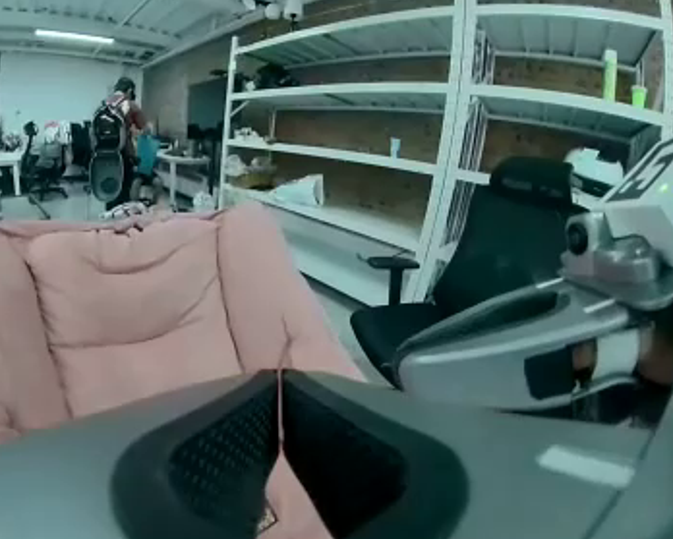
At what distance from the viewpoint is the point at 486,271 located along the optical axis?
1126 mm

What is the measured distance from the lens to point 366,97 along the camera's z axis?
1.78 meters

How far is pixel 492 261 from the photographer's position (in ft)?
3.66

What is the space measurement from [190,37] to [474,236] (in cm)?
495.1

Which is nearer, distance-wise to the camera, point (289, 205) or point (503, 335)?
point (503, 335)

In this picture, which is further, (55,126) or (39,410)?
(55,126)

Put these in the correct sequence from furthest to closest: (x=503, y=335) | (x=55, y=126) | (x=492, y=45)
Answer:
1. (x=55, y=126)
2. (x=492, y=45)
3. (x=503, y=335)

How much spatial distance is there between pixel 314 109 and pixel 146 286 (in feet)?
8.28

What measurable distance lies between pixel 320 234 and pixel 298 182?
733 millimetres

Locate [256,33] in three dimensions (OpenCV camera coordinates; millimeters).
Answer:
(-821, -2706, 2611)

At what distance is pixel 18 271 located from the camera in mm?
286

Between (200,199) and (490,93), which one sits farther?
(200,199)

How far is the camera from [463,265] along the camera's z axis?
1.19 meters

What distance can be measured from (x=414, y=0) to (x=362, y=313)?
2.35 metres

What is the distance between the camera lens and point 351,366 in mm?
564

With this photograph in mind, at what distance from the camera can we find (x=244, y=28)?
2668mm

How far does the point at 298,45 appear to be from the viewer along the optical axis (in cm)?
183.6

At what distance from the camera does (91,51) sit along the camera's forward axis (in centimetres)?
321.1

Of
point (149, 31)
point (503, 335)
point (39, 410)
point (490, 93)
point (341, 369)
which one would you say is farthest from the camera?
point (149, 31)

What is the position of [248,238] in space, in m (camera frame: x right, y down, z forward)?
(-0.185, -0.064, 0.597)

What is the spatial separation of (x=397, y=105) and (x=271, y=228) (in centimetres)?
187.9

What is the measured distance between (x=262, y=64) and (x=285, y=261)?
8.598ft

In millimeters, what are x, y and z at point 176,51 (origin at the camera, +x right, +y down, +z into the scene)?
(-2513, -3597, 3507)
